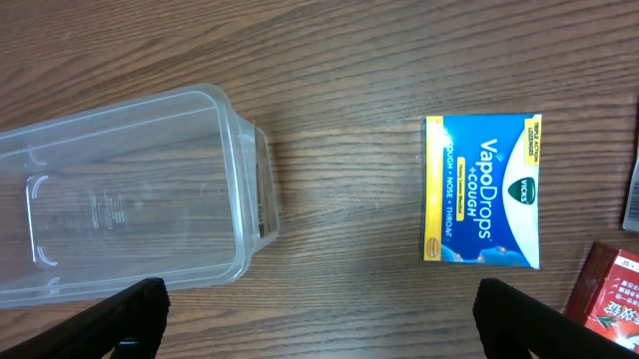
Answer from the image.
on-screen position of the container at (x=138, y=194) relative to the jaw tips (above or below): above
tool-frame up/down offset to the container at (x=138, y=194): 9 centimetres down
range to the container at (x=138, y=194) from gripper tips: 31 centimetres
